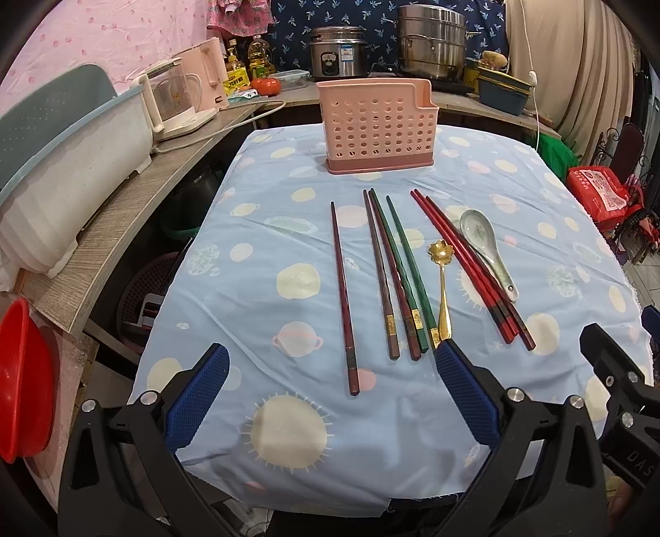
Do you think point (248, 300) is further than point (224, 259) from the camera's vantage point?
No

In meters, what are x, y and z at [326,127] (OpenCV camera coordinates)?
(-0.005, -0.206, 0.333)

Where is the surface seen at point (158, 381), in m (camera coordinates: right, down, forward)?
(-0.174, 0.114, 0.194)

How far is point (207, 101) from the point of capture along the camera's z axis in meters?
0.562

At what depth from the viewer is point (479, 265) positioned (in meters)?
0.244

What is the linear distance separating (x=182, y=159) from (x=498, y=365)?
0.554 metres

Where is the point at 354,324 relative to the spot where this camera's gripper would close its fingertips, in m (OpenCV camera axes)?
(0.021, 0.015, 0.091)

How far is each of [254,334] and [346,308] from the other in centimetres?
8.8

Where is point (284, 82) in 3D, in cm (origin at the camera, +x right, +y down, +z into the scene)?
(-17.3, -69.1, 75.1)

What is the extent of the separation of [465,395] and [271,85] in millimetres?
980

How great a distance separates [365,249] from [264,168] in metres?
0.273

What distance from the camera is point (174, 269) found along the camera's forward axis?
566mm

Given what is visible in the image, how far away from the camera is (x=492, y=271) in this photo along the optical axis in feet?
0.787

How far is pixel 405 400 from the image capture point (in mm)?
173

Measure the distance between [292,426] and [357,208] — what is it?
0.864 ft

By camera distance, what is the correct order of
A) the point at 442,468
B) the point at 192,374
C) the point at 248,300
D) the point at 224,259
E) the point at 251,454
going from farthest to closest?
the point at 224,259, the point at 248,300, the point at 251,454, the point at 442,468, the point at 192,374

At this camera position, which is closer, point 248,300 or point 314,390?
point 314,390

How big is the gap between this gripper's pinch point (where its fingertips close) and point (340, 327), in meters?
0.093

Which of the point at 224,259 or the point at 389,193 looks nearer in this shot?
the point at 224,259

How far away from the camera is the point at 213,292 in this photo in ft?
0.849

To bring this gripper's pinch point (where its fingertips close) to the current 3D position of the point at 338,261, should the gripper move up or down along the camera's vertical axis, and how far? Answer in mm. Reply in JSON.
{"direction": "up", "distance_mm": 42}

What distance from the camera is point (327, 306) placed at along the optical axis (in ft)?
0.774

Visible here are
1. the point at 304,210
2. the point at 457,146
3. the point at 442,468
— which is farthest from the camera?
the point at 457,146

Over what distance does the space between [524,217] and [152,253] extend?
2.899ft

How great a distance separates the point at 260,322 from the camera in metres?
0.230

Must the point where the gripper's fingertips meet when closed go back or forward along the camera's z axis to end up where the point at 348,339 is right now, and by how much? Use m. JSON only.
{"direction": "forward", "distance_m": 0.078}

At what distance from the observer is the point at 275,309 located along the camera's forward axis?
23.9 centimetres
